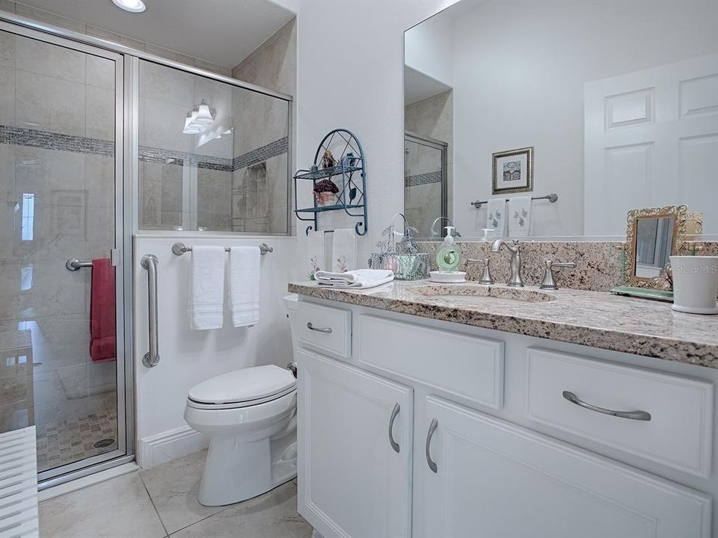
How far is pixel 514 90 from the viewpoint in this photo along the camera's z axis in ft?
4.54

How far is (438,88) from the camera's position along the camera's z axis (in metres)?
1.61

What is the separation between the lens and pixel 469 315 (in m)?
0.81

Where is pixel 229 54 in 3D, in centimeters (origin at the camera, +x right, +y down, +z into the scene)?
(-92, -151, 282)

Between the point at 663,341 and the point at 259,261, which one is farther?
the point at 259,261

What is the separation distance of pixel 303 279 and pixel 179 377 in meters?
0.82

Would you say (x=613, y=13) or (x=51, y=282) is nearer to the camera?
(x=613, y=13)

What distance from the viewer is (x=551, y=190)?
1.29m

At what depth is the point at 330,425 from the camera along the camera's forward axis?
1202 mm

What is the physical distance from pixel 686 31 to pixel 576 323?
93cm

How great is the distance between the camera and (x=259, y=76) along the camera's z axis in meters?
2.72

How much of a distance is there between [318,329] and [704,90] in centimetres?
119

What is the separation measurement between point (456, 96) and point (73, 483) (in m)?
2.25

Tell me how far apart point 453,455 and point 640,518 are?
1.13ft

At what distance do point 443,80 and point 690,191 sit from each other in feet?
3.13

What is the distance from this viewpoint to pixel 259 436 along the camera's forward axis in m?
1.63

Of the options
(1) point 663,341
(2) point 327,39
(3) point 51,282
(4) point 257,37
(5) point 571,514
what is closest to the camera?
(1) point 663,341

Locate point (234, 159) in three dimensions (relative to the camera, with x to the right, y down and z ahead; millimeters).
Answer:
(-700, -616, 2244)

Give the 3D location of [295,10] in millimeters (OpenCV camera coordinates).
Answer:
(-371, -1504, 2316)

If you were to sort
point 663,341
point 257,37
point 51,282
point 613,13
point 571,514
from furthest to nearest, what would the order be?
1. point 257,37
2. point 51,282
3. point 613,13
4. point 571,514
5. point 663,341

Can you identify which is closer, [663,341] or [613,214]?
[663,341]

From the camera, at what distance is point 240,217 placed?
7.28ft

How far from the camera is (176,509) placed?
1541 mm
